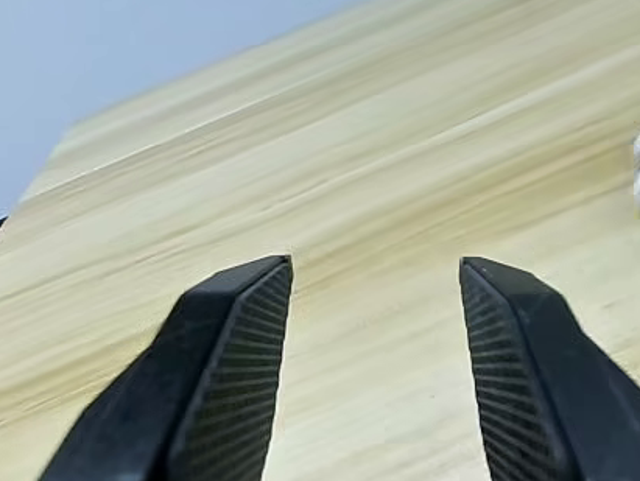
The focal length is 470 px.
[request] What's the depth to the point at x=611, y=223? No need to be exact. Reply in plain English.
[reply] The point at x=611, y=223 appears at a camera distance of 240 millimeters.
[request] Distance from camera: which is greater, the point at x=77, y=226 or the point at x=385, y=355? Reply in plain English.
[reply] Comparing the point at x=385, y=355 and the point at x=77, y=226, the more distant object is the point at x=77, y=226.
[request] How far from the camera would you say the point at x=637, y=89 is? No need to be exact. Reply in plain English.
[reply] In camera coordinates, the point at x=637, y=89 has a depth of 325 millimeters.
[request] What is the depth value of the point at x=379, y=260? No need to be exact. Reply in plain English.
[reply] The camera's distance to the point at x=379, y=260 comes out to 297 millimeters.
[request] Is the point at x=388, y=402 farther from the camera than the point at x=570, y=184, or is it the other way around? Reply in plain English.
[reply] Measured from the camera, the farther of the point at x=388, y=402 and the point at x=570, y=184 is the point at x=570, y=184.
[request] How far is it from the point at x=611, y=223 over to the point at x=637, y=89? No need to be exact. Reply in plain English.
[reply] The 3D distance between the point at x=611, y=223 and the point at x=637, y=89 comes to 155 millimeters.
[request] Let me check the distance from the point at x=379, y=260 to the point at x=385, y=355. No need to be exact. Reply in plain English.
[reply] The distance from the point at x=379, y=260 to the point at x=385, y=355 is 74 millimeters.
